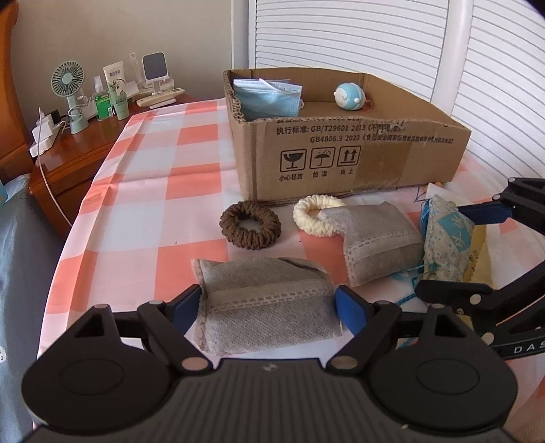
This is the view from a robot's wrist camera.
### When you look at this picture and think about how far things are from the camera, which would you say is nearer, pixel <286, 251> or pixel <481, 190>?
pixel <286, 251>

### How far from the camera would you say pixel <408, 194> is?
approximately 23.6 centimeters

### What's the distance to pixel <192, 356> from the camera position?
approximately 6.2 centimeters

